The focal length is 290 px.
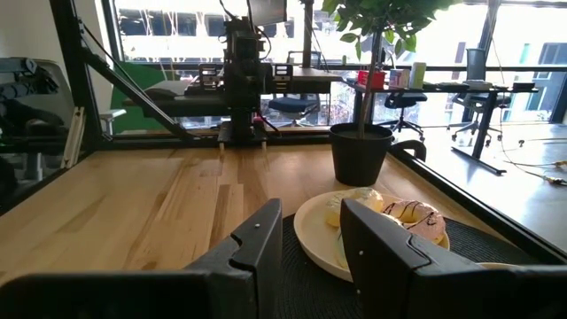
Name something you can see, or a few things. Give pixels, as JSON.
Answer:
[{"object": "larger donuts", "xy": [389, 211]}]

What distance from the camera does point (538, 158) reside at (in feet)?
9.995

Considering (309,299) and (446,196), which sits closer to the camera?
(309,299)

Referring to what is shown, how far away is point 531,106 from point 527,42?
857 millimetres

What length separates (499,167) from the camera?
2903 millimetres

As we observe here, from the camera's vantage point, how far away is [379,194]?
0.399m

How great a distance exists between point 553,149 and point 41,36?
5208mm

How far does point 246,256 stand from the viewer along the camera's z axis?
2.49 inches

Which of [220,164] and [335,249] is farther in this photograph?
[220,164]

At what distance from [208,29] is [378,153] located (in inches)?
127.27

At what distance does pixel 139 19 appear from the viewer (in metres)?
3.110

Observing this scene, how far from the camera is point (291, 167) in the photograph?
62.8 centimetres

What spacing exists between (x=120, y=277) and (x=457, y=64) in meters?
4.440

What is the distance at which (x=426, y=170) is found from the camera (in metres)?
0.578

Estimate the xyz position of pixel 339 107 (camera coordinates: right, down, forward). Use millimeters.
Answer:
(631, -638, 3487)

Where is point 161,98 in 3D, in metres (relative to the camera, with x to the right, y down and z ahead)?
(-0.436, -0.213, 0.990)

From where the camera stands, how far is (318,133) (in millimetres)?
828

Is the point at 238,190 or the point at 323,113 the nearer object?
the point at 238,190
